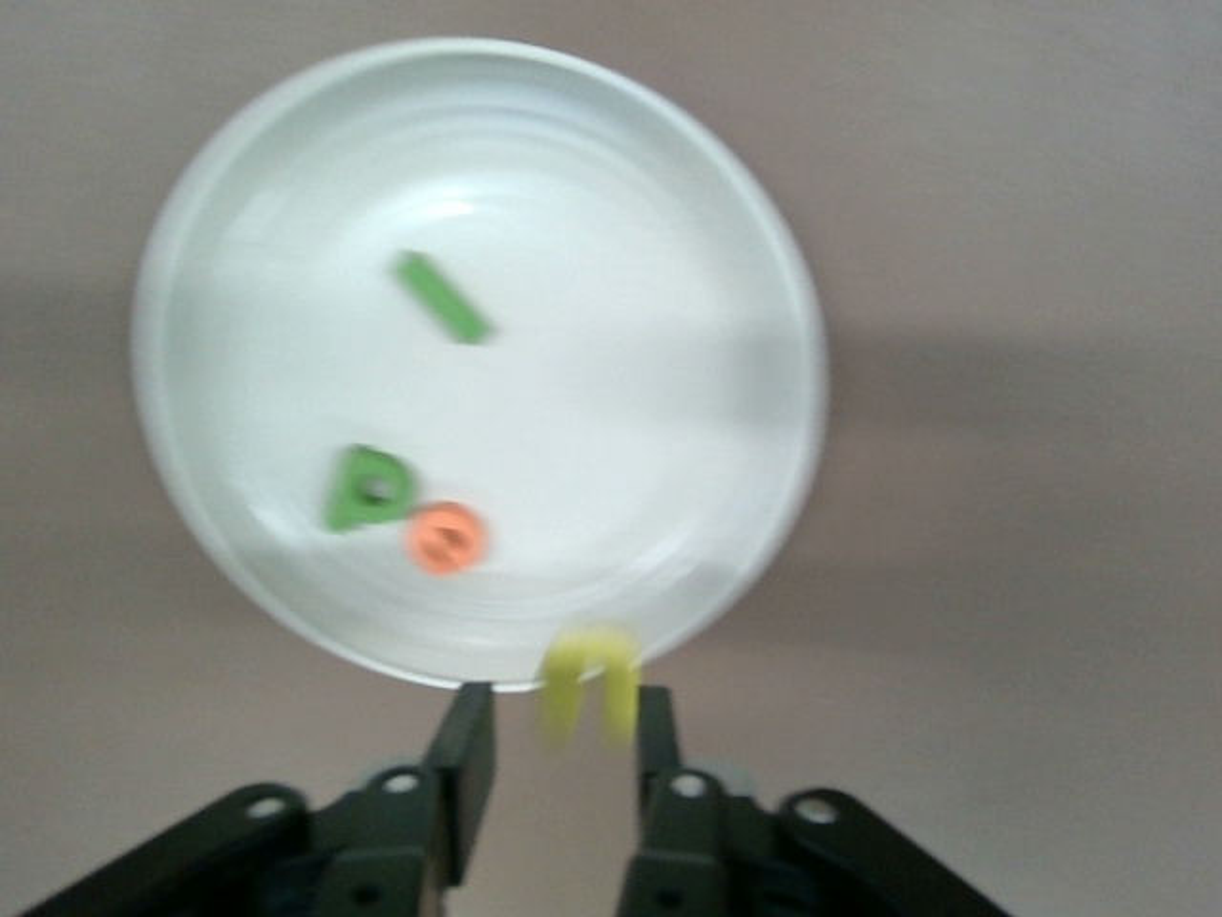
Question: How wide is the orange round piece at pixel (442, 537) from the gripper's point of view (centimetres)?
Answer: Around 2.7 cm.

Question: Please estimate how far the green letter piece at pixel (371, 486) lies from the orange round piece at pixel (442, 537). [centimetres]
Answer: Around 3.0 cm.

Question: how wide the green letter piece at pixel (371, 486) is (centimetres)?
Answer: Around 2.6 cm.

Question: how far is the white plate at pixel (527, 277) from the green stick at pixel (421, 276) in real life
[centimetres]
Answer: Around 3.3 cm.

